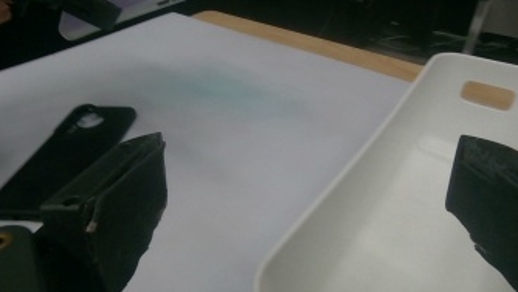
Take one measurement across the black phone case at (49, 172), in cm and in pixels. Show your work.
Physical size ~ 16.0 cm
Opposite edges: (2, 220), (114, 108)
Size in the image = sqrt((114 - 2)**2 + (220 - 108)**2) = 158 px
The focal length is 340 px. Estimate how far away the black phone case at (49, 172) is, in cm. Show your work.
Distance = focal length * physical size / size in the image = 340 * 16.0 / 158 = 34.4 cm
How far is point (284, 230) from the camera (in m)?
0.270
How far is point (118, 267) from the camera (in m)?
0.072
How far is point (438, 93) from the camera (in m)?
0.311
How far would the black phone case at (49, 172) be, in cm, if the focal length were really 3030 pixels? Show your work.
Distance = focal length * physical size / size in the image = 3030 * 16.0 / 158 = 306.8 cm
